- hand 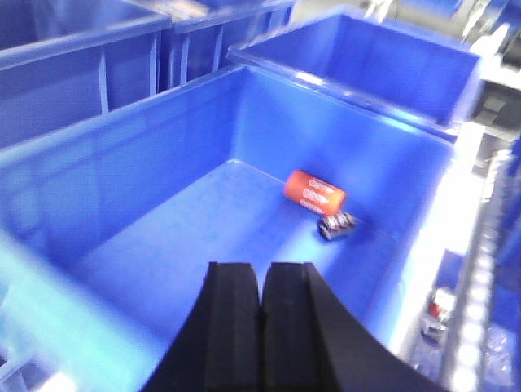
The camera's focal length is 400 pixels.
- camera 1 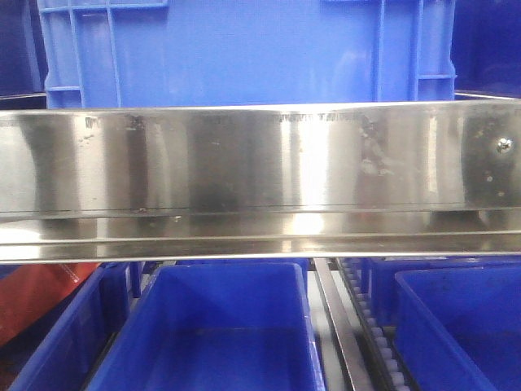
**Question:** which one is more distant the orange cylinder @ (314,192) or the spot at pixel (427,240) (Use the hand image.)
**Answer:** The orange cylinder @ (314,192)

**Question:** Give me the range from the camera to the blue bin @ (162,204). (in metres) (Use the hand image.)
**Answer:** ~0.545 metres

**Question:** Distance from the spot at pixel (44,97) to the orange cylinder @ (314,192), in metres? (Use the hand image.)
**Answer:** ~0.356 metres

